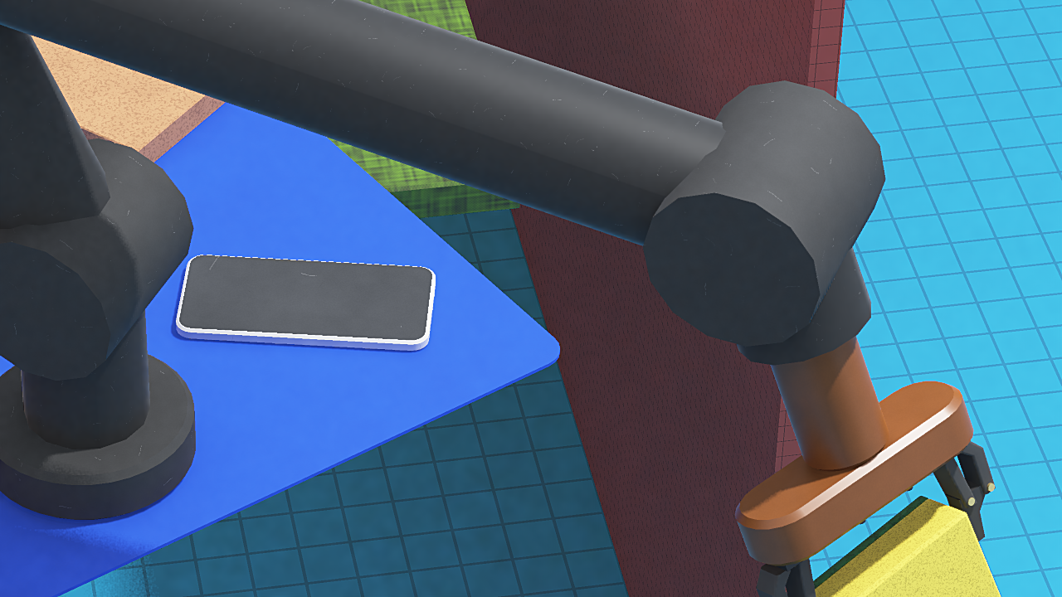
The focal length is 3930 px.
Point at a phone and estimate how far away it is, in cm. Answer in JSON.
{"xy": [306, 303], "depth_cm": 241.9}
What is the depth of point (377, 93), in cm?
203.2
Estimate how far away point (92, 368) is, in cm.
219.9
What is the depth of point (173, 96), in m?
2.559
